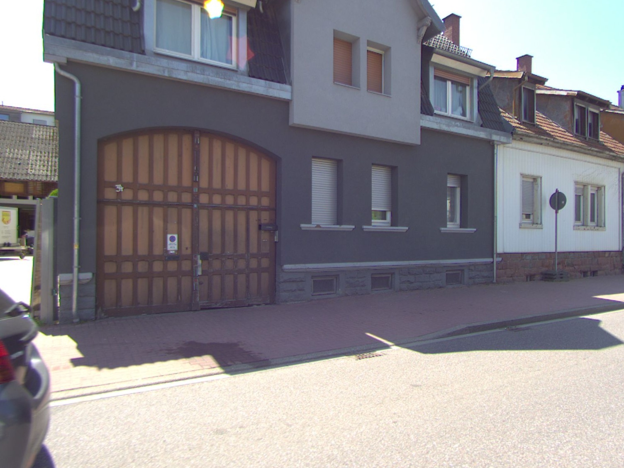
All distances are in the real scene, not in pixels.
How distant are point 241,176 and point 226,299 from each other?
2.52 metres

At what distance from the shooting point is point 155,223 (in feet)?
25.3

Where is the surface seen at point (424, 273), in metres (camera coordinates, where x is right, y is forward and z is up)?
(3.07, 11.38, -1.04)

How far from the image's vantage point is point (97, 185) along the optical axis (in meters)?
7.09

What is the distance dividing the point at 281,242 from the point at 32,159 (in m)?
18.7

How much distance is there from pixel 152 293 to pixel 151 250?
0.79 metres

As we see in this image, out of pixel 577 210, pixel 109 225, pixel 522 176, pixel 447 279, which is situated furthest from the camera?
pixel 577 210

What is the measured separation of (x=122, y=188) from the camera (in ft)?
24.2

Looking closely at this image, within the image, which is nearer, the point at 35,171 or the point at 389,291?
the point at 389,291

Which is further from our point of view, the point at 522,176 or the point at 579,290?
the point at 522,176

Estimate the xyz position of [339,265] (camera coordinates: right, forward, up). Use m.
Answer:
(0.63, 9.72, -0.72)

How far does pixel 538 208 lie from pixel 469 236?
12.7 ft

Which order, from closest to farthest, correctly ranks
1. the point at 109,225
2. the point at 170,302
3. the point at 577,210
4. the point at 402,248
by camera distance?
the point at 109,225 < the point at 170,302 < the point at 402,248 < the point at 577,210

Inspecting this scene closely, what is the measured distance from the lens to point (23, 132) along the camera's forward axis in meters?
22.4

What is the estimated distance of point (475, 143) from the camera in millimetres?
12434

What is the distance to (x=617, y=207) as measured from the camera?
1744 centimetres

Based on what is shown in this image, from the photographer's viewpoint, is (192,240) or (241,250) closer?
(192,240)

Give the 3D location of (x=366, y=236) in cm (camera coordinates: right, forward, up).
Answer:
(135, 1019, -6)

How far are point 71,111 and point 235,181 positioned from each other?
321 cm

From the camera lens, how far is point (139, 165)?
753 cm

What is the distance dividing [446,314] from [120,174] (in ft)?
21.4

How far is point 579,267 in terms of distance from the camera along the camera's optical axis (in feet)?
52.7

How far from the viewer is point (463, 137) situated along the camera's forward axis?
12165 mm
